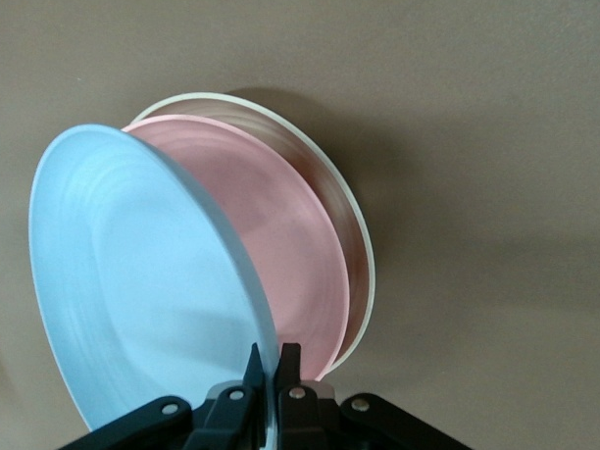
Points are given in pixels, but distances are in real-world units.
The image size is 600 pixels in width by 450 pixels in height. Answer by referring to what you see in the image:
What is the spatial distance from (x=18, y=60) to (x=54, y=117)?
5.2cm

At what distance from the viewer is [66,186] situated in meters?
0.199

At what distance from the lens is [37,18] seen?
272 mm

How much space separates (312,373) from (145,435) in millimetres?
125

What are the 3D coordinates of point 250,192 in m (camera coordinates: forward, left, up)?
(0.212, 0.028, 0.018)

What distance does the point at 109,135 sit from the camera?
16.9 centimetres

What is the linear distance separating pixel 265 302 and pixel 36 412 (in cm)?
50.5

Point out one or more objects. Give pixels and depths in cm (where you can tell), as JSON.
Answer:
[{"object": "blue plate", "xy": [143, 284], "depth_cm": 21.3}, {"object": "beige plate", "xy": [363, 274]}, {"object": "pink plate", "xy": [280, 255]}]

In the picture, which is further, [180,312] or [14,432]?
[14,432]

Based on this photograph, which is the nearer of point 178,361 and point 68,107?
point 178,361

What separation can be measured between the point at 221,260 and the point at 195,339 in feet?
0.177

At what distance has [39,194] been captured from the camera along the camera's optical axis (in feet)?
0.663

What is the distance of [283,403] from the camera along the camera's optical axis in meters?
0.112

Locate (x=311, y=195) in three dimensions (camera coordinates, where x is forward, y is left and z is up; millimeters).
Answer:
(197, -6, 15)

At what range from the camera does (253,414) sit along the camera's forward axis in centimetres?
11.0

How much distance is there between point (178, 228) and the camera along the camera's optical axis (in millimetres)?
187

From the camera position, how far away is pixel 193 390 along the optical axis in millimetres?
207

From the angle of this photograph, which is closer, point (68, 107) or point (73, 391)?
point (73, 391)
